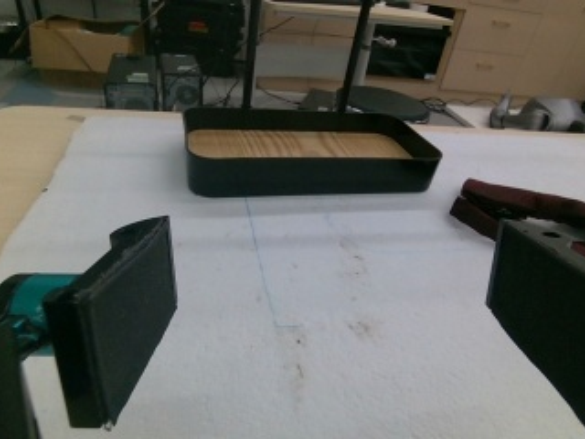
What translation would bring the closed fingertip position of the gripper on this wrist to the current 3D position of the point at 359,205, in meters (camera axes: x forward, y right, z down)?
(0.182, 0.040, -0.018)

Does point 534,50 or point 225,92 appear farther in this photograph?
point 534,50

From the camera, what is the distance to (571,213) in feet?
0.94

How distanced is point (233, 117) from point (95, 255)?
0.18 metres

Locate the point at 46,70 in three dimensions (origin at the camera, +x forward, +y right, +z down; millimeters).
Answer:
(2158, -1347, -817)

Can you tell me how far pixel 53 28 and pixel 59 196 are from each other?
233.9 centimetres

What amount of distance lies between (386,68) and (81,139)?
266.7 centimetres

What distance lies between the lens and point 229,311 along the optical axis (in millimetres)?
197

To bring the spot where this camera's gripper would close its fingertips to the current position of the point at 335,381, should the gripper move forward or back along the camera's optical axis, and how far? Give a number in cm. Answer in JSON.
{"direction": "forward", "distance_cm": 5.9}

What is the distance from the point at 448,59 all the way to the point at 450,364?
2.92 meters

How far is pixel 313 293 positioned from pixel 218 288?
51 mm

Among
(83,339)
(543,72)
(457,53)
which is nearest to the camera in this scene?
(83,339)

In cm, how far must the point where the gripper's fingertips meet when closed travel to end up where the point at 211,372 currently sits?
9.2

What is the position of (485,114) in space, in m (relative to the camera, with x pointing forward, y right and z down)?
(2.701, 1.320, -0.720)

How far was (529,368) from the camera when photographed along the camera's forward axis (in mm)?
192

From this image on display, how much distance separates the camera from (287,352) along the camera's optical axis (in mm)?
182

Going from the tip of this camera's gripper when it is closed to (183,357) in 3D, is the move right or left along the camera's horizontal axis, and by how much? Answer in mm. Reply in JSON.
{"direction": "left", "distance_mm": 57}

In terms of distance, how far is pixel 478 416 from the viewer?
16.7 centimetres

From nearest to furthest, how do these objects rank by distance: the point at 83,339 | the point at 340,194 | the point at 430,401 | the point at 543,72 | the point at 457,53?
the point at 83,339 < the point at 430,401 < the point at 340,194 < the point at 457,53 < the point at 543,72

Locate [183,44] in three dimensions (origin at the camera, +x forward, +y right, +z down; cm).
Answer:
(246.9, -67.9, -109.1)

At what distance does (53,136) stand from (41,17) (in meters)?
2.72

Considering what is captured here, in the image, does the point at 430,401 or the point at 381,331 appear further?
the point at 381,331

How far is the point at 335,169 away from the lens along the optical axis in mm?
291

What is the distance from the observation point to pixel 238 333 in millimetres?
187

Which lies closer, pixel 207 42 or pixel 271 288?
pixel 271 288

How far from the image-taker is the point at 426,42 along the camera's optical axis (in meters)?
2.65

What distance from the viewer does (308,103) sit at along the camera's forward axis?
91.34 inches
